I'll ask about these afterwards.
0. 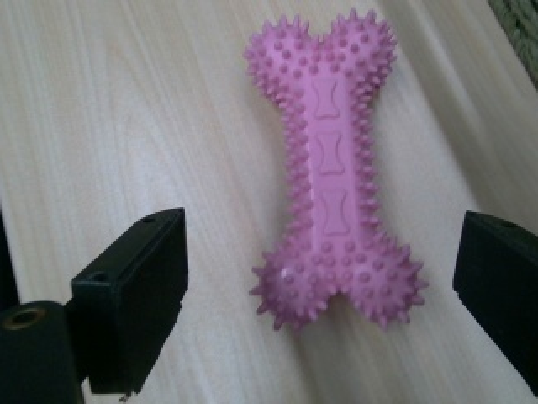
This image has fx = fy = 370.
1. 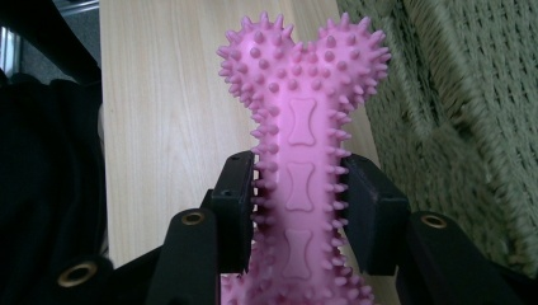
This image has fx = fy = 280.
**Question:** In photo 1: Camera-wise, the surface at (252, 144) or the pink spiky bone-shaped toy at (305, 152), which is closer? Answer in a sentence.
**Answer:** The pink spiky bone-shaped toy at (305, 152) is nearer the lens.

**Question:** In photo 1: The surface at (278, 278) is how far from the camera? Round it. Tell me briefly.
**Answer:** 7 centimeters or so.

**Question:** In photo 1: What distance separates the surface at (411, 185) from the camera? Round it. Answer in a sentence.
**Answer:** It's about 17 centimeters away.

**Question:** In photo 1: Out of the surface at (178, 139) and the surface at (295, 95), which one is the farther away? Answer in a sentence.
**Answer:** I'd go with the surface at (178, 139).

